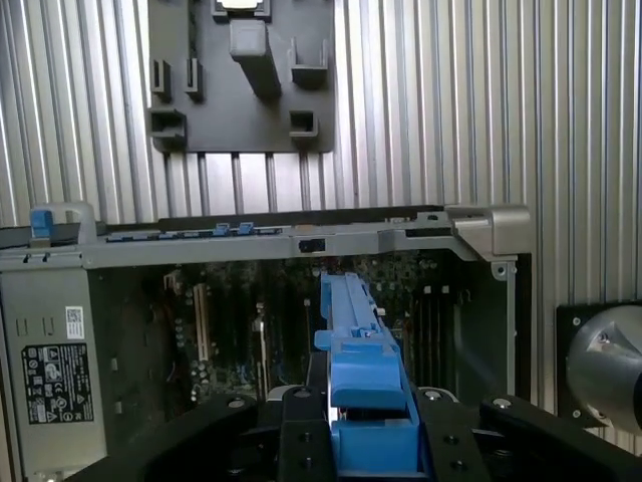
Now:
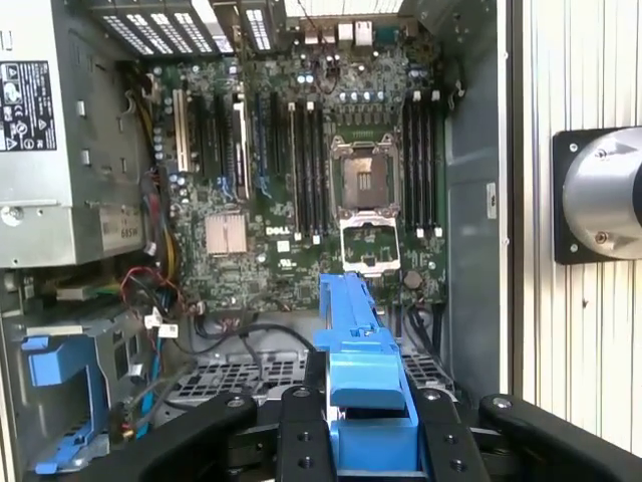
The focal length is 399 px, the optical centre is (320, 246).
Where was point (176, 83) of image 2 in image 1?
[196, 278]
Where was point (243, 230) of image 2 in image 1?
hidden
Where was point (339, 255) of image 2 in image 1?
hidden
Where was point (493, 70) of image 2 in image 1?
[502, 331]
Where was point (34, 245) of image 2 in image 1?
out of view
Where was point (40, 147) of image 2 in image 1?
[78, 419]
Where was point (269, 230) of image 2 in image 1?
hidden
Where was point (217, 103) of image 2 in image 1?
[235, 293]
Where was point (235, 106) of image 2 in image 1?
[255, 325]
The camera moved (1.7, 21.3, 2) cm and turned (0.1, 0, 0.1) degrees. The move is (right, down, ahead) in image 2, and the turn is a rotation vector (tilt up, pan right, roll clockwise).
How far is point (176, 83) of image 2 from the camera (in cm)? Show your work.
In image 1: (196, 278)
Lens distortion: small
Without the rotation = (196, 278) rotated by (-0.1, 0, -0.1) degrees = (196, 279)
Parallax in y = 279 − 83 = 196 px
Pixels from centre = 279 − 246 = 33 px
Depth = (focal length × move down − pixels from centre × move ahead) / parallax = (399 × 21.3 − 33 × 2) / 196 = (8498.7 − 66) / 196 = 8432.7 / 196 = 43.0 cm
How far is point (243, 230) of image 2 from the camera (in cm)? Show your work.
In image 1: hidden, so can't triangulate
Estimated depth ≈ 44.9 cm
